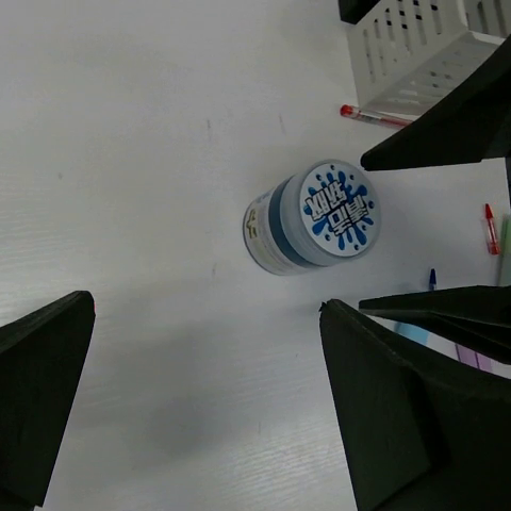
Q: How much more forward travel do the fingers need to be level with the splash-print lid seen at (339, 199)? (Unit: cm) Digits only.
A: 10.7
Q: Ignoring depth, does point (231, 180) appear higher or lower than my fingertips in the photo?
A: higher
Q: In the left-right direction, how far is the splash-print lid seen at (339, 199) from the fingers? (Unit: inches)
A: right: 3.0
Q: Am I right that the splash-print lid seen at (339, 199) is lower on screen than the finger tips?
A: no
